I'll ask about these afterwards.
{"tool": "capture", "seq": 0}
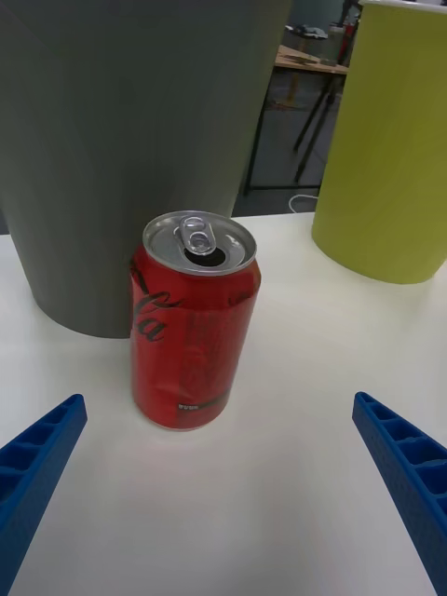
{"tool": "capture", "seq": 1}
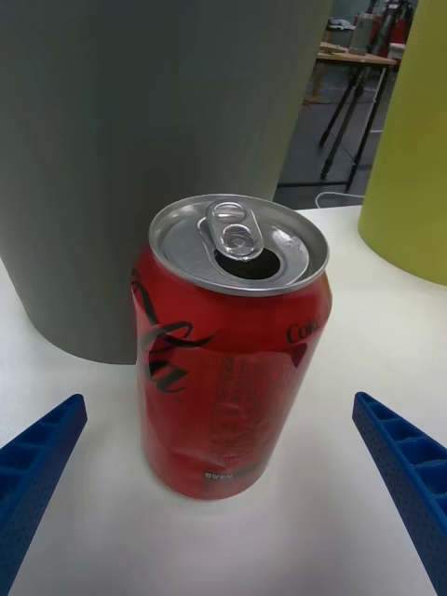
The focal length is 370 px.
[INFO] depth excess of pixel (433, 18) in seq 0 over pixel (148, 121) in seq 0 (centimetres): 8.0
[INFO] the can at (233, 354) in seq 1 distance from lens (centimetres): 10.0
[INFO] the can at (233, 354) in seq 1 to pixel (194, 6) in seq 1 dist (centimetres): 10.4
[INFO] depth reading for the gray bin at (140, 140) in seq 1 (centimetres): 13.2
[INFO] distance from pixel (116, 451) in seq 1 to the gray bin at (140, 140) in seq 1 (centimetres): 14.4
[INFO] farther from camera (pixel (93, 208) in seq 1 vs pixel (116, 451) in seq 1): pixel (116, 451) in seq 1
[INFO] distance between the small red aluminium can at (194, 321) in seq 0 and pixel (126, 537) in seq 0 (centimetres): 11.5
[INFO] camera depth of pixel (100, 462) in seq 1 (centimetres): 17.6
